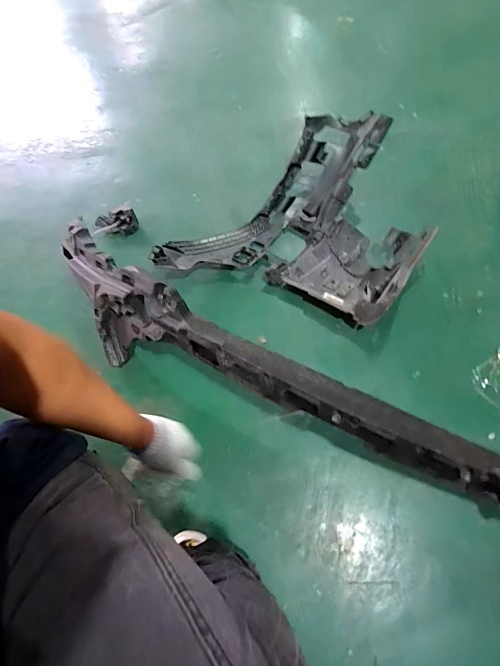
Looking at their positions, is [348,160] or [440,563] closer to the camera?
[440,563]

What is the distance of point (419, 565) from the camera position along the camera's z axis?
632mm

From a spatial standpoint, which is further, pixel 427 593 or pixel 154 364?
pixel 154 364

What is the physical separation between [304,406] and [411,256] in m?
0.500

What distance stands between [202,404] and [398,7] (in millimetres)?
1694

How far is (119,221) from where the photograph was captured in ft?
3.203

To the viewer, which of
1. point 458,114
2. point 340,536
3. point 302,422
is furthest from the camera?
point 458,114

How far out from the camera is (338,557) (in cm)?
64.3

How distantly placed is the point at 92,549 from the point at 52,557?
39mm

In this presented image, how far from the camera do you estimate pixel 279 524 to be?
26.10 inches

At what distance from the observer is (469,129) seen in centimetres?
108.1

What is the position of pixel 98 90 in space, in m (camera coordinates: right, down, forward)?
(-0.573, -0.919, 1.305)

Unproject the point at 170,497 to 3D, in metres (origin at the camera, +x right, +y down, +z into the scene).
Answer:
(-0.134, 0.280, 0.585)

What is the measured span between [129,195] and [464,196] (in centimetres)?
96.1

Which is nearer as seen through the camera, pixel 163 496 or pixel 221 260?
pixel 163 496

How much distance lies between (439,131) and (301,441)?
1.061 metres

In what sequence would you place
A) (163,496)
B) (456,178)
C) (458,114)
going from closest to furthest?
(163,496), (456,178), (458,114)

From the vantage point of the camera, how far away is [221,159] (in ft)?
3.576

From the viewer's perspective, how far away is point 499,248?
2.974 ft

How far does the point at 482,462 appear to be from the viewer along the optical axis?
19.46 inches

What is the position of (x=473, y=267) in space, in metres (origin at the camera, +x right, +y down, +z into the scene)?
(0.572, -0.168, 0.884)

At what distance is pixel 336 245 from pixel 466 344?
38.6 cm

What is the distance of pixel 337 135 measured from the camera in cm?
91.4
